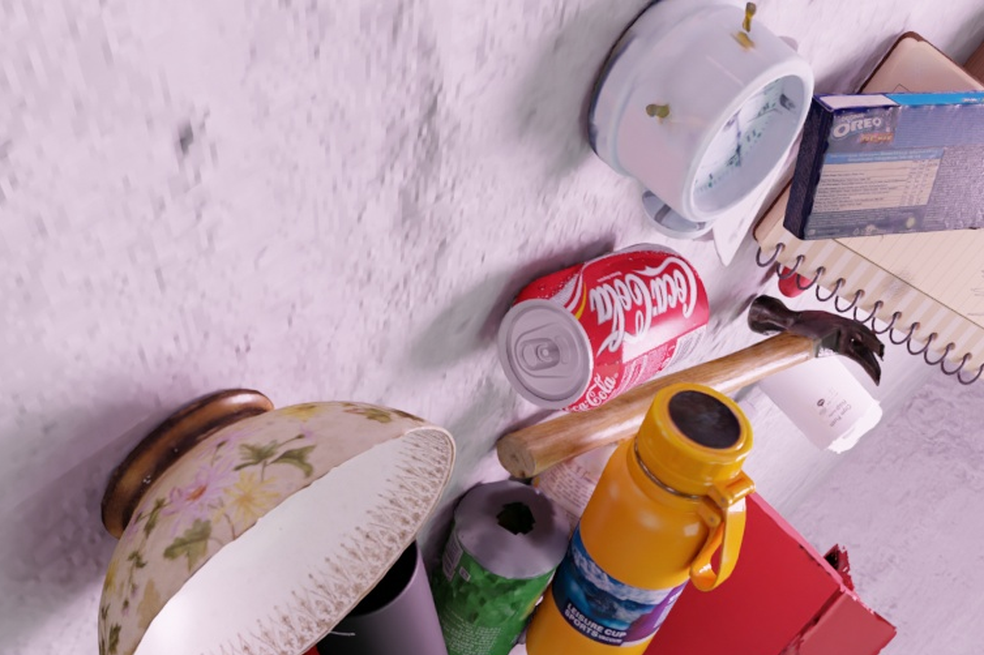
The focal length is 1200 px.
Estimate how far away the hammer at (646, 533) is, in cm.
115.6
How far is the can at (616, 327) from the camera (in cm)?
57.2
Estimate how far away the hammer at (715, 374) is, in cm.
78.9
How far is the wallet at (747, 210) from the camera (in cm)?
59.5
